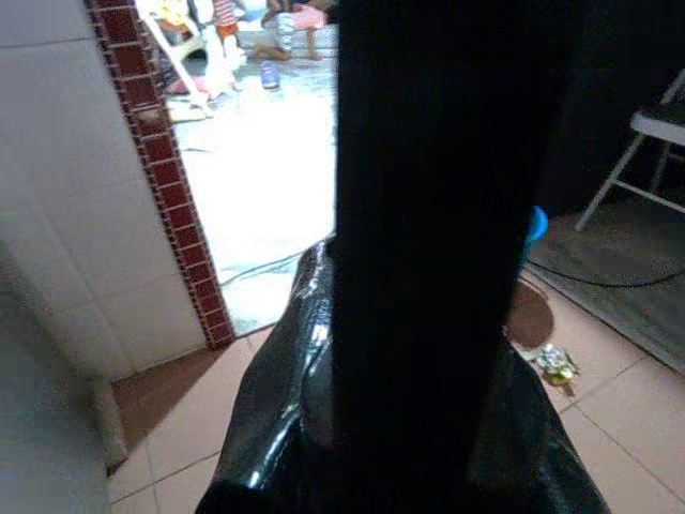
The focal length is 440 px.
Q1. Report the depth value at the spot at pixel (104, 376). Answer in centimetres.
A1. Maybe 103.4 cm.

Q2. At which pixel can you see the dark handle, and how far away, in centimetres?
A2. (428, 214), 5.4 cm

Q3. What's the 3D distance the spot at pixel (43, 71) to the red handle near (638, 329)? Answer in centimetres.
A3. I don't see any red handle in this image.

Q4. Camera distance of the spot at pixel (95, 366)? Answer in centimetres.
A4. It's roughly 101.2 cm from the lens.

